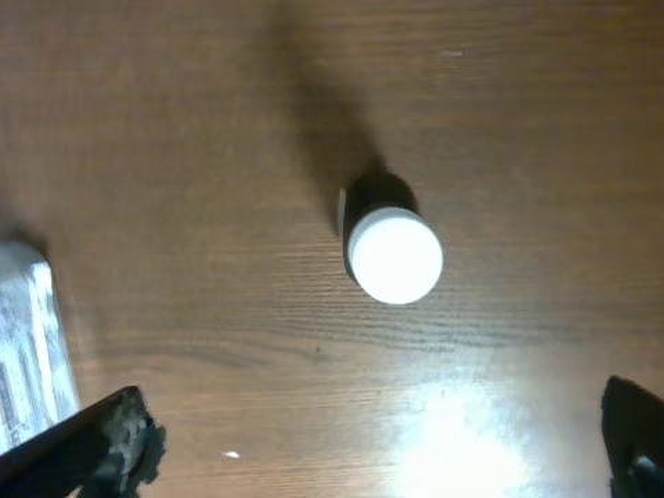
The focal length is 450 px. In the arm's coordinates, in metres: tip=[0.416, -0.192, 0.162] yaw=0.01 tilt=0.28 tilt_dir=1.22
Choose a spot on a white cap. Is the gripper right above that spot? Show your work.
White cap: pixel (396, 256)
Going straight down, the gripper lands at: (329, 258)
Offset right in the picture ≈ 0.018 m
Offset up in the picture ≈ 0.023 m
Picture right, in the arm's axes = (cos(yaw), sin(yaw)) = (cos(0.01), sin(0.01)) = (1.000, 0.010)
Picture up, in the arm's axes = (-sin(yaw), cos(yaw)) = (-0.010, 1.000)
Move = offset right × picture right + offset up × picture up = 0.018 × (1.000, 0.010) + 0.023 × (-0.010, 1.000) = (0.018, 0.023) m
Goal = tip + move = (0.416, -0.192) + (0.018, 0.023) = (0.434, -0.169) m
Length of the move = √(0.018² + 0.023²) = 0.029 m
Lined up (within 0.02 m)? 0.029 ≥ 0.02, so no
